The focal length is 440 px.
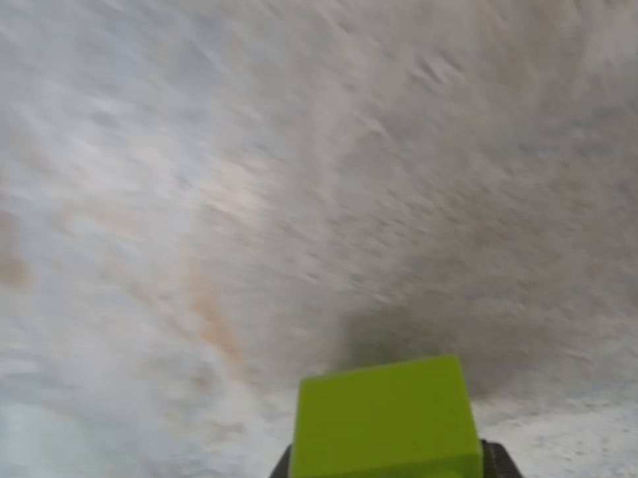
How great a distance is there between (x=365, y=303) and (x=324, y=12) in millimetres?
56

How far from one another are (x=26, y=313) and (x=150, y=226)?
0.038 meters

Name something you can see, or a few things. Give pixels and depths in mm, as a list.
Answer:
- lime-green brick (389, 426): 79 mm

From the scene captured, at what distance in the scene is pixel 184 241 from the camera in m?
0.099

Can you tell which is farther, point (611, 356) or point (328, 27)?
point (611, 356)

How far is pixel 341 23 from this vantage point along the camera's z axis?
73 millimetres

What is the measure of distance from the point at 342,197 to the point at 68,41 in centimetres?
5.3

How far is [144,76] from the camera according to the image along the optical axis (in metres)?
0.084

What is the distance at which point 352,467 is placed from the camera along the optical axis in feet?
0.247

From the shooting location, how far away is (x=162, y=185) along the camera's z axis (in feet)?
0.306

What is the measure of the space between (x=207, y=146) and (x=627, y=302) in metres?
0.094

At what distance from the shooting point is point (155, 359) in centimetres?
11.5

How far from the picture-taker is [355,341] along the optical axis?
105 millimetres

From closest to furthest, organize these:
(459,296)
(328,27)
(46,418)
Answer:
1. (328,27)
2. (459,296)
3. (46,418)

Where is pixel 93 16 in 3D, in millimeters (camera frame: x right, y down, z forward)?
(-37, -35, 80)

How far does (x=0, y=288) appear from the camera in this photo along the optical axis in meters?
0.110

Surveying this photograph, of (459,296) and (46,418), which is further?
(46,418)

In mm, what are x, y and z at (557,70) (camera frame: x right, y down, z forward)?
(42, -28, 71)
